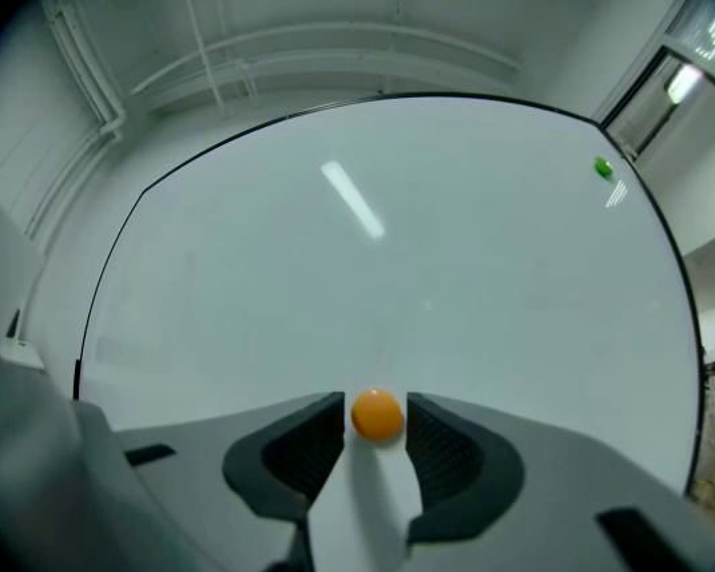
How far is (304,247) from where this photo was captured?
16.8 centimetres

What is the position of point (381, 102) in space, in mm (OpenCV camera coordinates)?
(31, -285, 248)

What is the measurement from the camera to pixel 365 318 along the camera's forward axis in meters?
0.132

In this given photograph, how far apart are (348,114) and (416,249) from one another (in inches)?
10.34

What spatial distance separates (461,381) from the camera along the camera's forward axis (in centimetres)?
10.3

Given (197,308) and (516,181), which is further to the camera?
(197,308)

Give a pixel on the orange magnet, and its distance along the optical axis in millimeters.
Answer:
(377, 416), 108 millimeters

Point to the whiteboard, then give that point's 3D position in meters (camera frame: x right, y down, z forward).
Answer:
(390, 254), at (0.024, -0.023, 0.145)

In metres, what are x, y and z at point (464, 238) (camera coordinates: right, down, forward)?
(0.079, -0.036, 0.135)

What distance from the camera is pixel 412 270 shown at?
136mm

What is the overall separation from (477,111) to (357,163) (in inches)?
7.67

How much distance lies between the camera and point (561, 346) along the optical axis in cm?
9.0

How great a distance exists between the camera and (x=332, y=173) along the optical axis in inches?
7.82

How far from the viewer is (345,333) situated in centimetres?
13.2

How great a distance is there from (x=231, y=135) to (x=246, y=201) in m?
0.300

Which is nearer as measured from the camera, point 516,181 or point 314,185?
point 516,181

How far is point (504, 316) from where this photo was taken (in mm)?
109

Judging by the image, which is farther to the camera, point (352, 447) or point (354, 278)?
point (354, 278)

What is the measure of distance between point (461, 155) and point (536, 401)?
22.1cm
